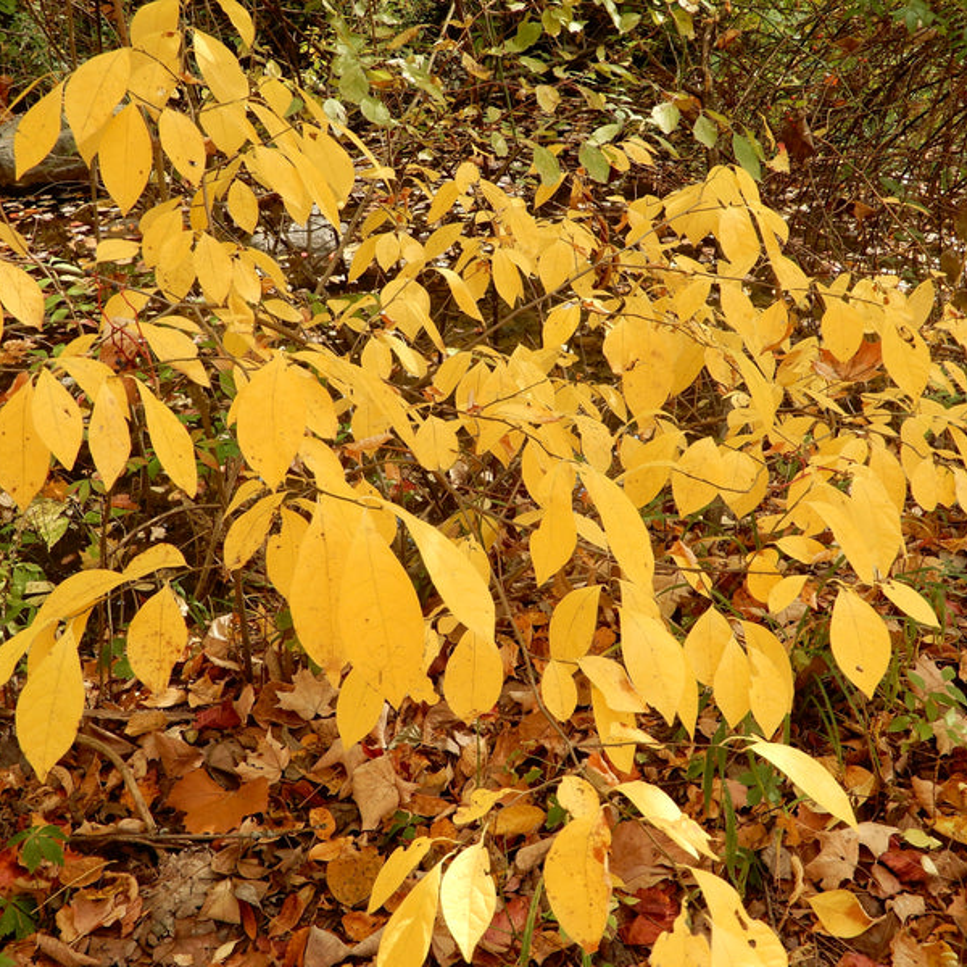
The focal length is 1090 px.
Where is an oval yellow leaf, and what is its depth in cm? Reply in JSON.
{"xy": [50, 706], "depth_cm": 71.6}
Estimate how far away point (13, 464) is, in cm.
72.9
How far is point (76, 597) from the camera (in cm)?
73.3
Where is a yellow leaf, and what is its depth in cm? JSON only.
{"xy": [381, 616], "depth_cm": 61.2}
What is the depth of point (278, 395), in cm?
67.4
